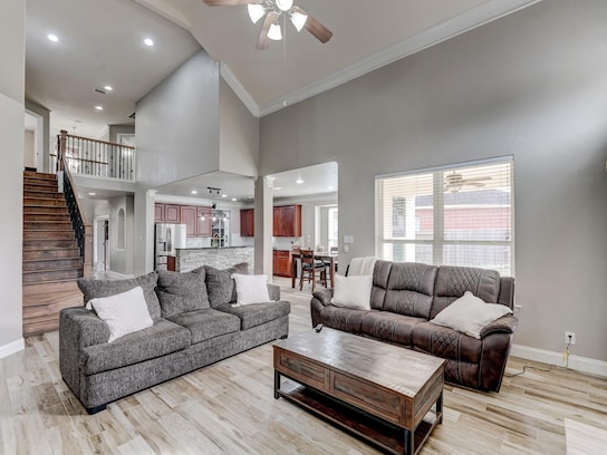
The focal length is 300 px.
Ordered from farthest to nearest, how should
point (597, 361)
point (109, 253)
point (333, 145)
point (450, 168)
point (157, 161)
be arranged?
point (109, 253), point (157, 161), point (333, 145), point (450, 168), point (597, 361)

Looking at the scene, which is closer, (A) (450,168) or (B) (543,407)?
(B) (543,407)

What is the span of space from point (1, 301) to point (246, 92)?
4.71m

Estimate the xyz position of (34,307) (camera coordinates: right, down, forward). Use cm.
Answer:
(-353, 104, 387)

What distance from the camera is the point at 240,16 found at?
433 centimetres

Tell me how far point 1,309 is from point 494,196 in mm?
5545

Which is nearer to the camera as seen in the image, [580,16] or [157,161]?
[580,16]

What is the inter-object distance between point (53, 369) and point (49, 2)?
5.42 m

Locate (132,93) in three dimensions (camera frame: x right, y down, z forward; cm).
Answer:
(-439, -344, 763)

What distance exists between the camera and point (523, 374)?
9.24ft

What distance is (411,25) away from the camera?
146 inches

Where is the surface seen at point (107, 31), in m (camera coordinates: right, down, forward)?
(-3.48, -3.47, 5.30)

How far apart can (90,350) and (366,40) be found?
460 centimetres

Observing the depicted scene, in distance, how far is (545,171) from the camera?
3.05 metres

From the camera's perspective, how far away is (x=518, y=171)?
3188mm

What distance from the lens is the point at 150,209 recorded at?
754 centimetres

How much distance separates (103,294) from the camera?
266 cm

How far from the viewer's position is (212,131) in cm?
546

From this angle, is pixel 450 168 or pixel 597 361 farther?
pixel 450 168

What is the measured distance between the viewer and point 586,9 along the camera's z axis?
113 inches

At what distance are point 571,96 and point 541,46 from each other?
613mm

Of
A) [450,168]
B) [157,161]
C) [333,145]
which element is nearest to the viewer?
[450,168]

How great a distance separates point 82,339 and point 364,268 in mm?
3000
